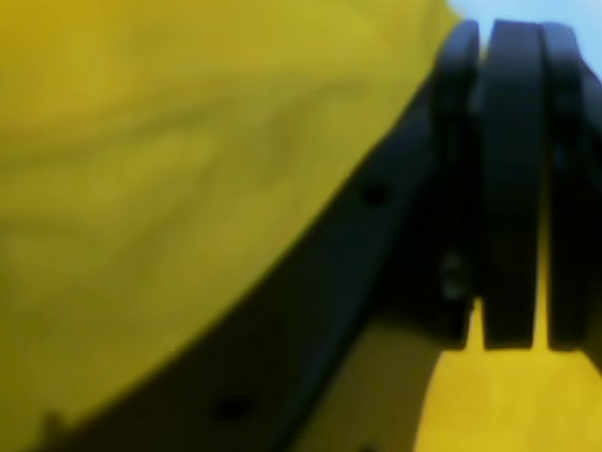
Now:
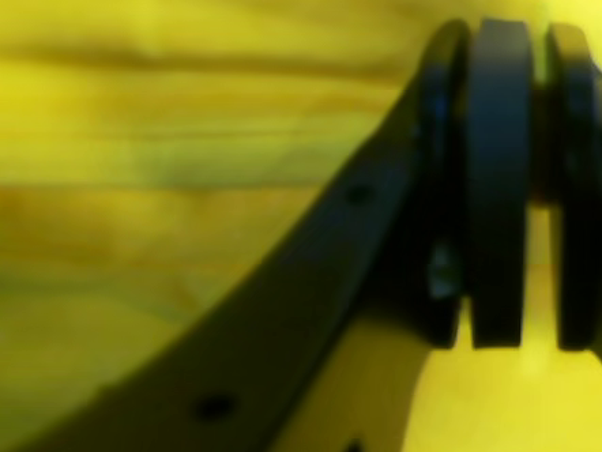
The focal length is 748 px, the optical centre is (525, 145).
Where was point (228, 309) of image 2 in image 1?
on the gripper
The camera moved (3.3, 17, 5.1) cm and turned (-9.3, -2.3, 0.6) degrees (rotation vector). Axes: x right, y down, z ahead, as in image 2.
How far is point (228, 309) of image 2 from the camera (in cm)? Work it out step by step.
Match in image 1: it moves with the camera, so can't triangulate
Estimated depth: about 7.0 cm
